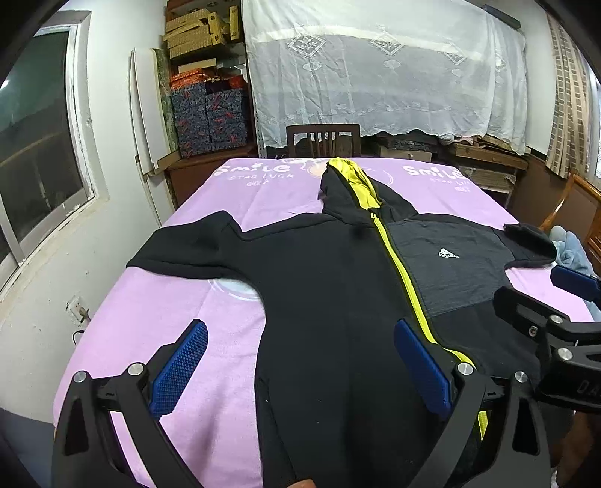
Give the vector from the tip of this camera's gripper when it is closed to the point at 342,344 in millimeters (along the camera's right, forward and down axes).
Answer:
(38, 73, 48)

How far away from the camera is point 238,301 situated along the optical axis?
262 mm

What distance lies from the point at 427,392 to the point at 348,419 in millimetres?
108

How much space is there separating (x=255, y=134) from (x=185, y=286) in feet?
4.189

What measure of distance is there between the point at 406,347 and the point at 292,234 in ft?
0.915

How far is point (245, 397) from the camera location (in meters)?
0.171

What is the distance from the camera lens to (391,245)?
325mm

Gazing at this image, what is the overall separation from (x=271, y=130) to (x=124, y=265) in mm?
1068

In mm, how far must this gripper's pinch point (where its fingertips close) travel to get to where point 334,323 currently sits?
104

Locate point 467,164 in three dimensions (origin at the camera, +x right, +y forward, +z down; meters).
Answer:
(1.025, 1.080, -0.567)

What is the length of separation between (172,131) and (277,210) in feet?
4.302

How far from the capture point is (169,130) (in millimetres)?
1164

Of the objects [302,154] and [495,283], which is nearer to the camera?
[495,283]

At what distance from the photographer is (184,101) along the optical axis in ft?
3.576

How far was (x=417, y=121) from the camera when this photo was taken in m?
1.018

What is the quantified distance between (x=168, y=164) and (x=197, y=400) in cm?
147.7

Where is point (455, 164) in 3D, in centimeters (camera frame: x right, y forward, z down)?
(94.8, 111.2, -55.9)

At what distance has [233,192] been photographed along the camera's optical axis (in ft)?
1.744

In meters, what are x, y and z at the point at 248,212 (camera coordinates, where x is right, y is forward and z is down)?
(-0.104, 0.443, -0.086)

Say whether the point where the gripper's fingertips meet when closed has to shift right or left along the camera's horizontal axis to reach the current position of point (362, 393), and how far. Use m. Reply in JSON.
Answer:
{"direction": "right", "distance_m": 0.050}

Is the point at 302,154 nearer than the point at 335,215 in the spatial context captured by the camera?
No

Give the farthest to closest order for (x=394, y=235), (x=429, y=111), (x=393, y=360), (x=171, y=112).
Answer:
1. (x=171, y=112)
2. (x=429, y=111)
3. (x=394, y=235)
4. (x=393, y=360)

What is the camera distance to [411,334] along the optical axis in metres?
0.091

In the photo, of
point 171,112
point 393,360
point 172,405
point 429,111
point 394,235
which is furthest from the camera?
point 171,112

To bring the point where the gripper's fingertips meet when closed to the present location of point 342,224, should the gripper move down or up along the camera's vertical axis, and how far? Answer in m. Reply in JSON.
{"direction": "up", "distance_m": 0.086}

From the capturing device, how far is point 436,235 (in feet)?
1.097
